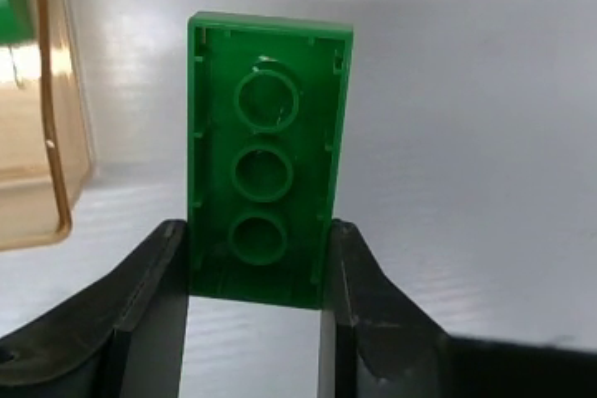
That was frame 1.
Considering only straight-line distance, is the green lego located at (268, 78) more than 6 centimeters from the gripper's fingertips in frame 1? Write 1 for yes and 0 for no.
0

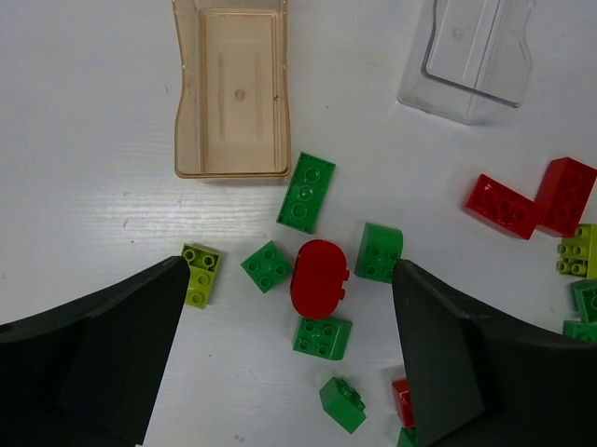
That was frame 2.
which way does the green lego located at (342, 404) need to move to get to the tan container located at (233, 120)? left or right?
left

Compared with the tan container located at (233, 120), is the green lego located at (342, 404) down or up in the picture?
down

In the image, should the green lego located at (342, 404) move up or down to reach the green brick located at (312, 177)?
up

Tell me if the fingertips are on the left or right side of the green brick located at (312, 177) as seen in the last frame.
left

